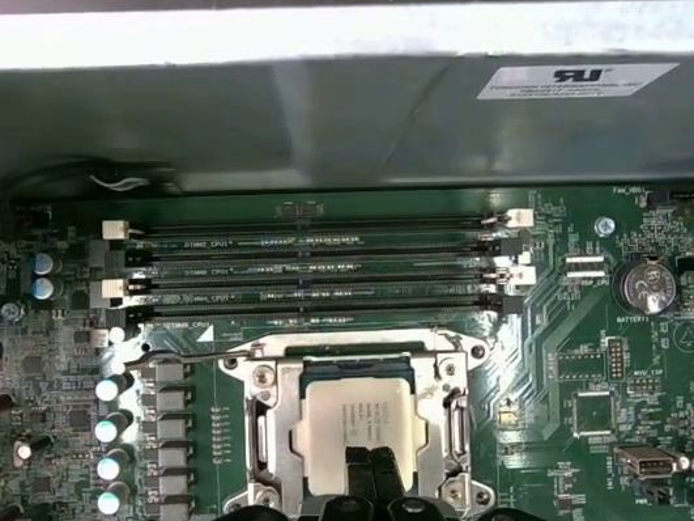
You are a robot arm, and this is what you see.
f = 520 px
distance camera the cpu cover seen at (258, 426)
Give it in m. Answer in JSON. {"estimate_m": 0.19}
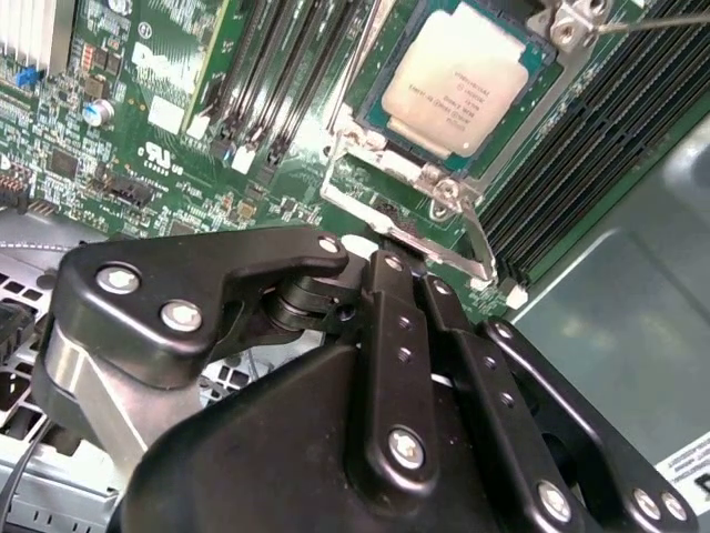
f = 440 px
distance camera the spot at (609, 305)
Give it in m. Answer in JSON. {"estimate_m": 0.17}
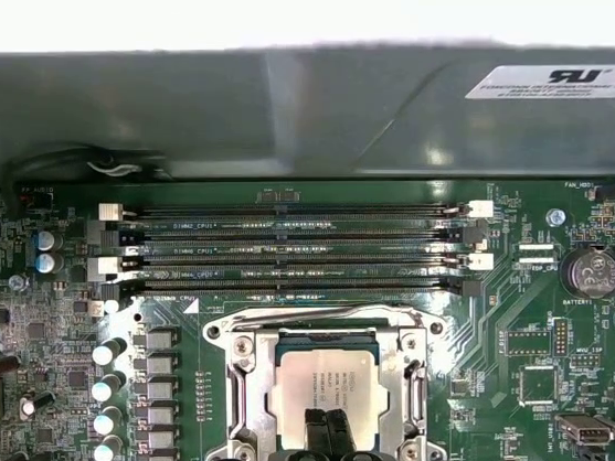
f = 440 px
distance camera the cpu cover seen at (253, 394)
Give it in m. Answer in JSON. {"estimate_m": 0.17}
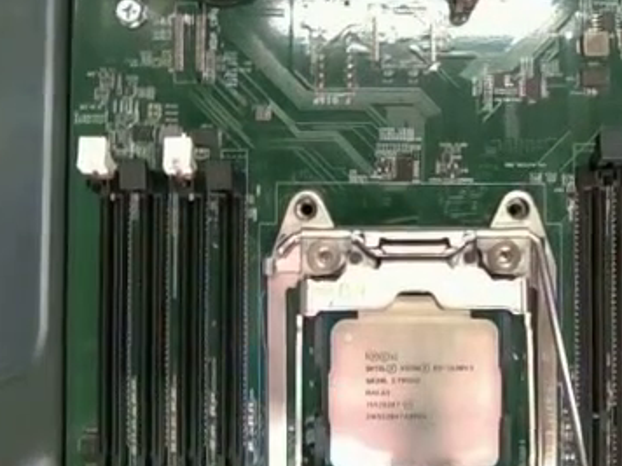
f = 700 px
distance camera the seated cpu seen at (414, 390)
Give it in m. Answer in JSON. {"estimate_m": 0.17}
